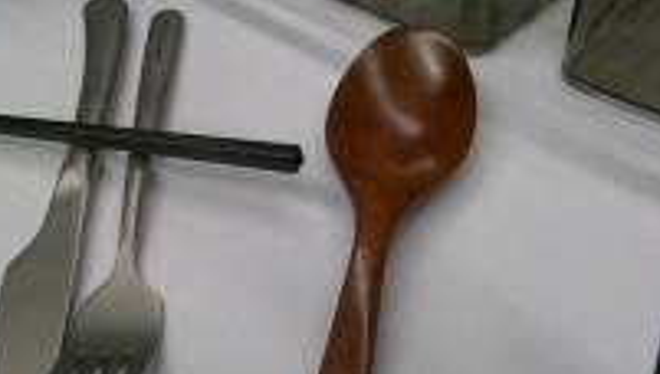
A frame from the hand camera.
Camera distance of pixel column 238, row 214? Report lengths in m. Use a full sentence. The estimated depth of pixel column 238, row 214 from the camera is 0.196 meters.
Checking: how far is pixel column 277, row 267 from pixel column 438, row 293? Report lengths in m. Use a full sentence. distance from pixel column 277, row 267 to pixel column 438, row 293 is roughly 0.040 meters
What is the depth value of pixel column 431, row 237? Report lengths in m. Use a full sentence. Seen from the camera, pixel column 431, row 237 lies at a depth of 0.187 meters.
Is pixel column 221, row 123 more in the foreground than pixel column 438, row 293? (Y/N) N
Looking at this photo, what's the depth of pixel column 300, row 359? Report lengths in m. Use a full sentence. Pixel column 300, row 359 sits 0.162 meters from the camera.
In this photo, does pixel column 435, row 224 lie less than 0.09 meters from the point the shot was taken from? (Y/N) N
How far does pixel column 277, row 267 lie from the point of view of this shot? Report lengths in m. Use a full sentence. The depth of pixel column 277, row 267 is 0.182 meters.
